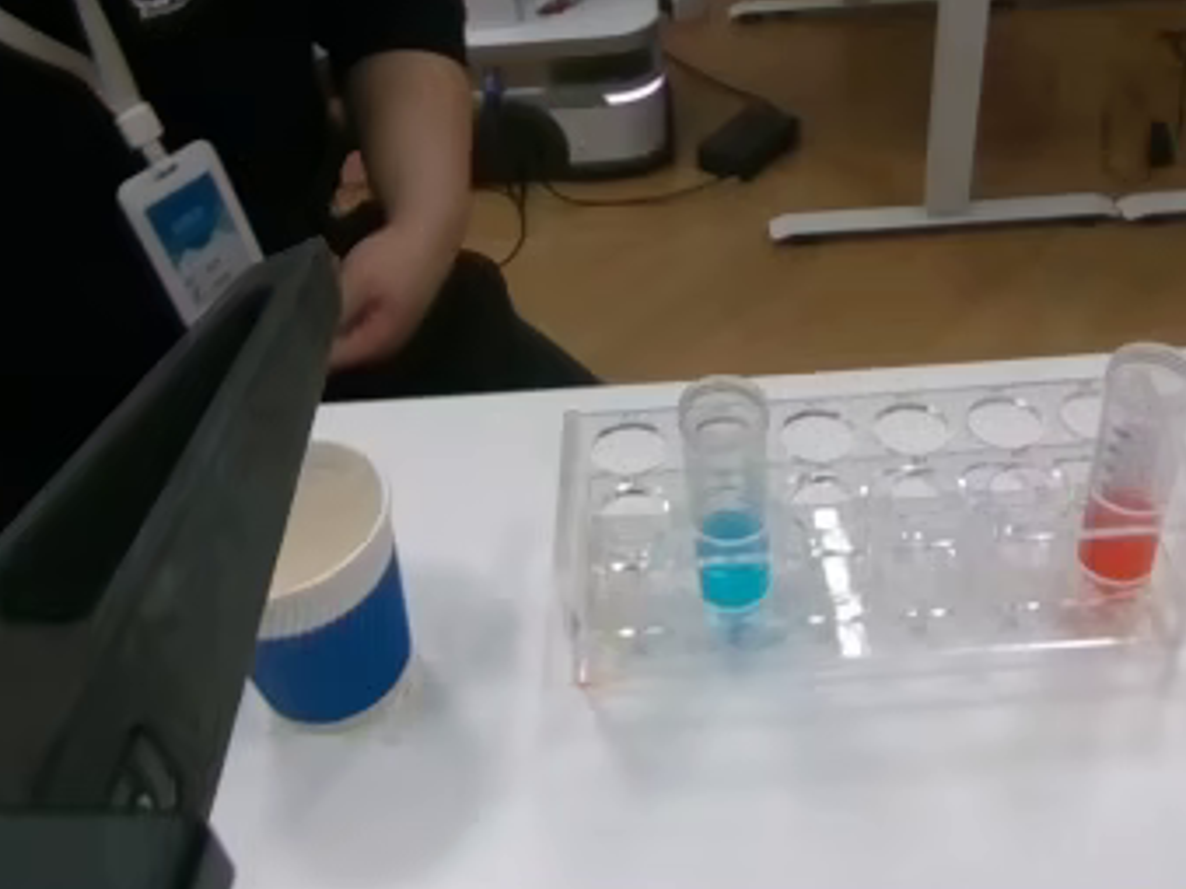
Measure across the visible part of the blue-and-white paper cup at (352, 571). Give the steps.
Physical span ≈ 9.5 cm
Edges: (315, 722), (377, 474)
Span in pixels = √((377 - 315)² + (722 - 474)²) = 256 px
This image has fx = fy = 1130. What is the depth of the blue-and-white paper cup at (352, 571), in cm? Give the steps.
Distance from the camera = focal length · physical span / span in pixels = 1130 · 9.5 / 256 = 41.9 cm
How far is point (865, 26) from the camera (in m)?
2.608
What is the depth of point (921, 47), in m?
2.504
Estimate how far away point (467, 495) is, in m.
0.516
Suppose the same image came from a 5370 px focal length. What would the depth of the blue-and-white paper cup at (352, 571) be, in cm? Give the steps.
Distance from the camera = focal length · physical span / span in pixels = 5370 · 9.5 / 256 = 199.3 cm
